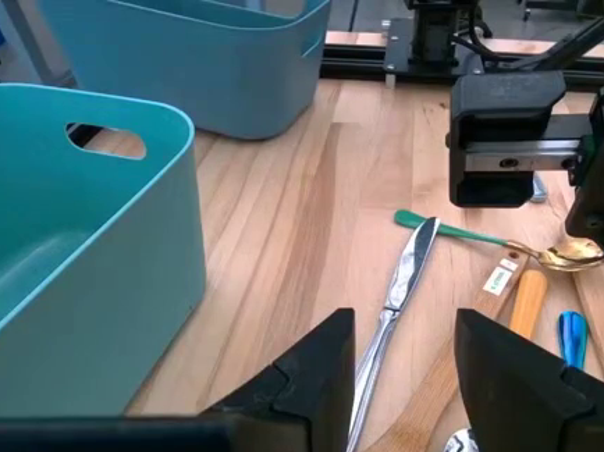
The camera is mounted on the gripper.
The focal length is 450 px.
Q: If each half of the frame held a separate inventory, which half's inventory, right or left, would contain the gold spoon near (575, 255)?
A: right
Q: Going to the gold spoon near (575, 255) and then back again, does the gripper move rightward first, in the camera's view?
A: yes
